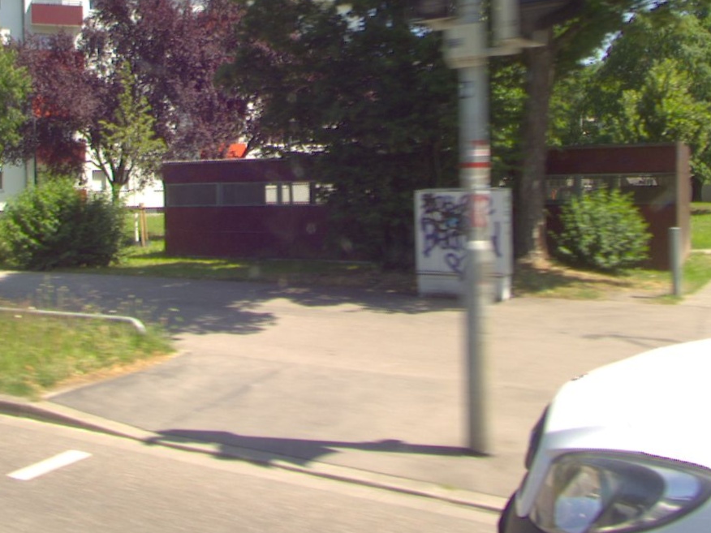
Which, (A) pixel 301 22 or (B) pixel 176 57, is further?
(B) pixel 176 57

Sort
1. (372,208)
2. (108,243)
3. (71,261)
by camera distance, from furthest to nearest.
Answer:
1. (108,243)
2. (71,261)
3. (372,208)

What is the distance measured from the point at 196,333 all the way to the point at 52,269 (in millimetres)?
7657

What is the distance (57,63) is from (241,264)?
17903 millimetres

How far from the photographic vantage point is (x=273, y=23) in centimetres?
1327

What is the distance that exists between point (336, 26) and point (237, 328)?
581 cm

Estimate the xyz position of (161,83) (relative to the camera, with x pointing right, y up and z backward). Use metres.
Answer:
(-7.01, 6.39, -27.95)

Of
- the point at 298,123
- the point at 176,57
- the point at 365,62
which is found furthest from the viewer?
the point at 176,57

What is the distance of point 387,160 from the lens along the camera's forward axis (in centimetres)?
1314

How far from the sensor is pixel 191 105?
2772cm

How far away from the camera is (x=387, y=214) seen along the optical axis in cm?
1266

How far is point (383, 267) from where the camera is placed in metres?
13.4

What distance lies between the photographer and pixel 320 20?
37.8 feet

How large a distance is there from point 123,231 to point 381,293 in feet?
26.3

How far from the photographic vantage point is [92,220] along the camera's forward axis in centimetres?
1541

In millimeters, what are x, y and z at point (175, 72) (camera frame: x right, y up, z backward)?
(-6412, 6678, -27692)

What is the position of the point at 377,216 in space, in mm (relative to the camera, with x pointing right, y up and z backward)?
(306, 744, -12432)

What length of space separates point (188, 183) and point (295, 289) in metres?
7.97

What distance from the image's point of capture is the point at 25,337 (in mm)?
7137

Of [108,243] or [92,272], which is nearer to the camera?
[92,272]

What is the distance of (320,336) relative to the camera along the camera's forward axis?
26.8ft

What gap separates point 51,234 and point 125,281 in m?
2.64

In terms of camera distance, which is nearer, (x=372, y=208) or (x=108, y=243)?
(x=372, y=208)
